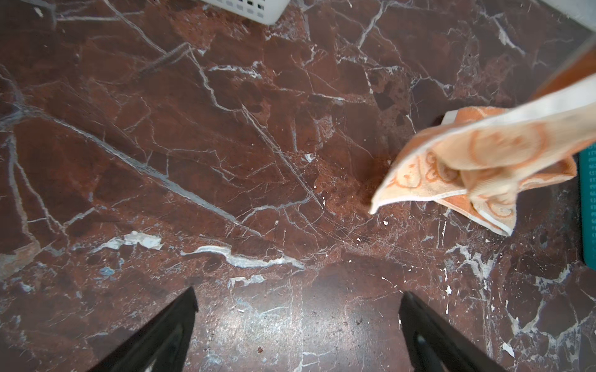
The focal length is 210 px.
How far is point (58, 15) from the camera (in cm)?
19.3
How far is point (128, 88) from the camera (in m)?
0.203
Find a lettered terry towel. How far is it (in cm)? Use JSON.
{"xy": [493, 152], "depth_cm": 19.2}
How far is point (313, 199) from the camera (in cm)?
24.2
